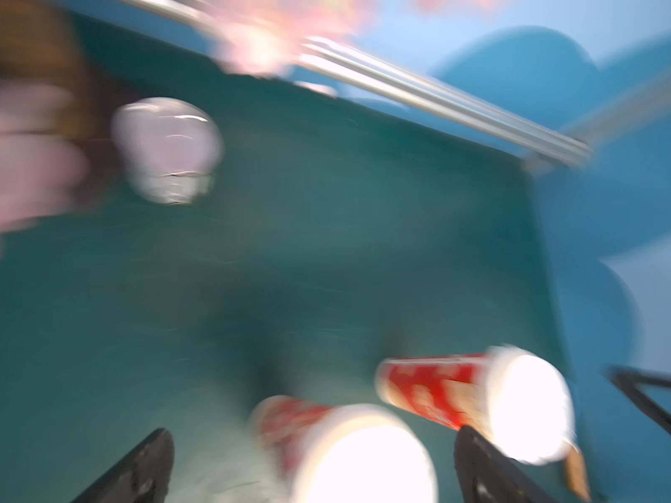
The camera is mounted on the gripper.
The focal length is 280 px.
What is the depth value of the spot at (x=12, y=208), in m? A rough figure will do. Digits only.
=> 0.23
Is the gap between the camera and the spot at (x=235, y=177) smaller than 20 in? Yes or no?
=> Yes
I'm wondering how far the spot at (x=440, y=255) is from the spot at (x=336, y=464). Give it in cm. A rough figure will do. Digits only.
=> 40
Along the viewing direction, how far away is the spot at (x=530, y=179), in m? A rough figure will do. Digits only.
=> 0.71
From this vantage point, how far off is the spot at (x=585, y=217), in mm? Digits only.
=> 630
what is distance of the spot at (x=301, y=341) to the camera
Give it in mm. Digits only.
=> 338
